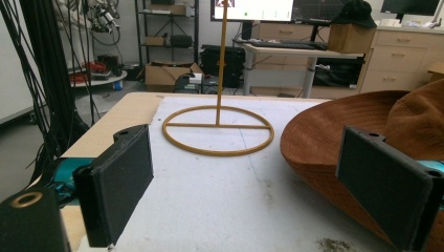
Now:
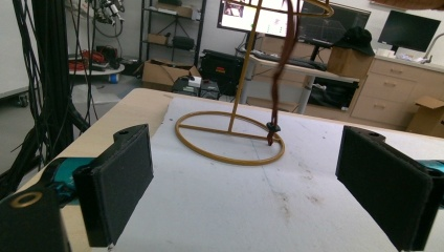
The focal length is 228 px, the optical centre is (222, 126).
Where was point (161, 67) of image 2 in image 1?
[162, 68]
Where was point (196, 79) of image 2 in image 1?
[196, 75]
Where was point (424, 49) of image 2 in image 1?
[432, 13]
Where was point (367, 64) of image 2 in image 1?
[369, 37]
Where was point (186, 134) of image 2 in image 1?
[173, 132]
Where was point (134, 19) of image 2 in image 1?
[130, 24]
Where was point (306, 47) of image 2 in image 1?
[304, 28]
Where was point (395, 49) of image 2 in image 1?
[400, 17]
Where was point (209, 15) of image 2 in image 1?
[203, 9]
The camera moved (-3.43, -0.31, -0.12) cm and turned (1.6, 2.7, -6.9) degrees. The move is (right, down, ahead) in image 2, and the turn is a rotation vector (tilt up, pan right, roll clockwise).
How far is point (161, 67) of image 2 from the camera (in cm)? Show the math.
Match in image 1: (162, 68)
Lens distortion: small
Corrected for the turn = (162, 68) rotated by (-1.6, -2.7, 6.9) degrees = (158, 67)
Parallax in x = 158 - 161 = -3 px, too small to triangulate
Estimated depth: about 250.8 cm
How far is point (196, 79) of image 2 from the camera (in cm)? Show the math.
Match in image 1: (196, 75)
Lens distortion: small
Corrected for the turn = (196, 75) rotated by (-1.6, -2.7, 6.9) degrees = (191, 78)
Parallax in x = 191 - 196 = -5 px, too small to triangulate
Estimated depth: about 179.1 cm
